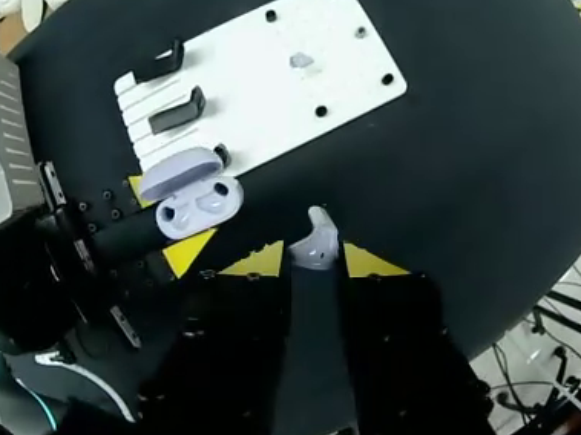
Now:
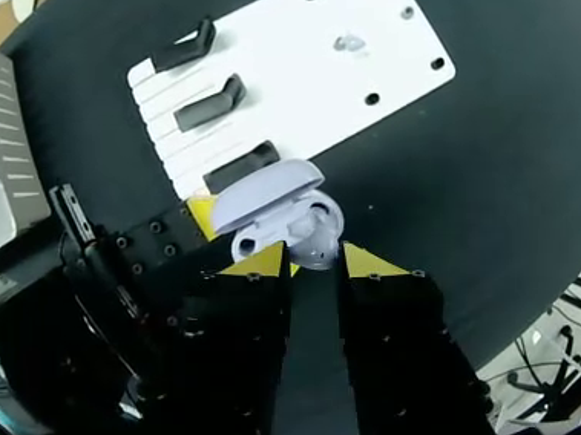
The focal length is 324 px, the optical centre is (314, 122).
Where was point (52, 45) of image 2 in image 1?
[54, 54]
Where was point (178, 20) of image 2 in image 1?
[161, 38]
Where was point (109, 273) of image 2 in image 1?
[72, 229]
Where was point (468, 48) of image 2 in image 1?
[422, 65]
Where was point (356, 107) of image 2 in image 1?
[306, 119]
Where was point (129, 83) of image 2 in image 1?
[115, 92]
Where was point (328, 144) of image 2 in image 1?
[281, 151]
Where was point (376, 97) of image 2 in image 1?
[324, 109]
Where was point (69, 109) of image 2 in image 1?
[65, 111]
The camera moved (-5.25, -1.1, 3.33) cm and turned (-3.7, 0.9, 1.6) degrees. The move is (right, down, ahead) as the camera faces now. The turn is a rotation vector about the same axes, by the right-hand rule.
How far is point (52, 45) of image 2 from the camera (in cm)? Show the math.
Same point in image 1: (54, 54)
Lens distortion: too large to triangulate
Depth by eye ≈ 28.8 cm
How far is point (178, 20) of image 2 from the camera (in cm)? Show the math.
Same point in image 1: (161, 38)
Lens distortion: too large to triangulate
Depth by eye ≈ 30.1 cm
